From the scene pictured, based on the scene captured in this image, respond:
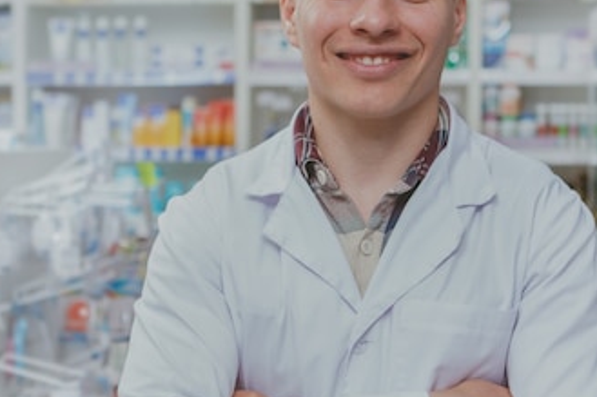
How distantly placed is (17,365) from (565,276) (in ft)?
7.62

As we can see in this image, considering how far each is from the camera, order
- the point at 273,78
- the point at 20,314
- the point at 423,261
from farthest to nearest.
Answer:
the point at 273,78
the point at 20,314
the point at 423,261

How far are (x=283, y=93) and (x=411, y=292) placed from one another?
4.78 meters

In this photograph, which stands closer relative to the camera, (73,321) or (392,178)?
(392,178)

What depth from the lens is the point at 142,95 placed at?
260 inches

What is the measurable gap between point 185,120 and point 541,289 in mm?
4783

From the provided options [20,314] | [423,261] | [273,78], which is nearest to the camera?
[423,261]

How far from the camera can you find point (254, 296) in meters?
1.49

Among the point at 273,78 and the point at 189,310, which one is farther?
the point at 273,78

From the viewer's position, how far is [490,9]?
5.93m

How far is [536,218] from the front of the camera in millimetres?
1509

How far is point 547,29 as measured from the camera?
6175mm

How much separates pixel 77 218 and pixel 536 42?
3.34 meters

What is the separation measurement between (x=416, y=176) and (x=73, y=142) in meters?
5.09

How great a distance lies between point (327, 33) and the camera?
146 cm

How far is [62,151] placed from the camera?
12.7ft

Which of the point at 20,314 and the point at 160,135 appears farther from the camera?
the point at 160,135

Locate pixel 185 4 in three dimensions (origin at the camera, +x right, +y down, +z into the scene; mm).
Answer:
(-628, -1086, 6266)

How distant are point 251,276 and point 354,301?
150mm

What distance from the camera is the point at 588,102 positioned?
5.94 m

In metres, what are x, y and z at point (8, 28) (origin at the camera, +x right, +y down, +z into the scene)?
(-1.64, -0.96, 6.37)

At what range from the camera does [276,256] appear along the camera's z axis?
1514 mm

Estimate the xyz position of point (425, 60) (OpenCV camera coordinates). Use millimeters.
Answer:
(166, -180, 1448)
